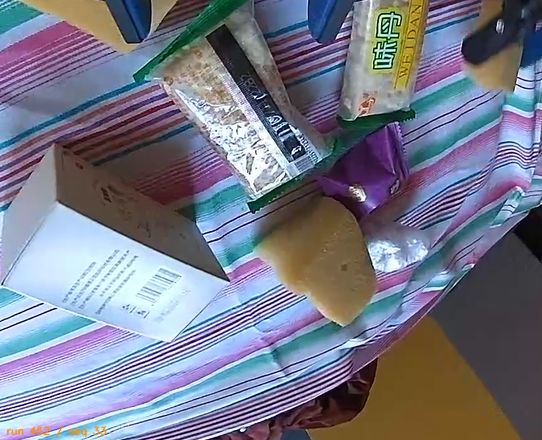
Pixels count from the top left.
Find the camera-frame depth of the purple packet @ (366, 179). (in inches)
9.2
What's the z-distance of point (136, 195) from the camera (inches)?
7.6
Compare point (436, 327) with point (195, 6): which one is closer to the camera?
point (195, 6)
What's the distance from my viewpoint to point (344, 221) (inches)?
9.0
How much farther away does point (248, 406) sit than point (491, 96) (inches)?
2.9
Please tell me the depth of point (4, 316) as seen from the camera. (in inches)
8.1
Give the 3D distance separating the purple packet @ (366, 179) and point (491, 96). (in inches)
6.2
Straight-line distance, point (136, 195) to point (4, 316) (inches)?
4.7
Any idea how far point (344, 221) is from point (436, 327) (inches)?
30.7
